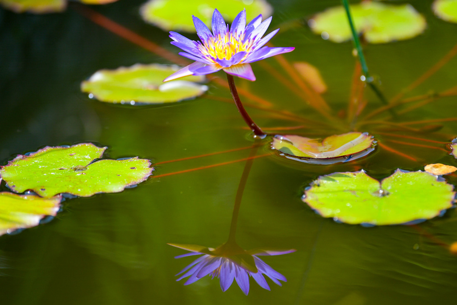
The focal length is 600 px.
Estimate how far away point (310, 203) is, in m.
0.504
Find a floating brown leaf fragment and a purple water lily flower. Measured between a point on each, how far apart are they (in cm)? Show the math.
Floating brown leaf fragment: at (324, 147), depth ≈ 55.2 cm
Purple water lily flower: at (226, 47), depth ≈ 53.3 cm
Difference in the image plane ≈ 12.6 cm
Depth difference = 55.2 - 53.3 = 1.9 cm
Straight-line distance = √(difference in the image plane² + depth difference²) = √(12.6² + 1.9²) = 12.7 cm
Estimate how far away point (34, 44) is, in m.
0.808
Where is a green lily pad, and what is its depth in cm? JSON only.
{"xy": [142, 85], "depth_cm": 68.6}
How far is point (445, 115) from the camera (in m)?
0.607
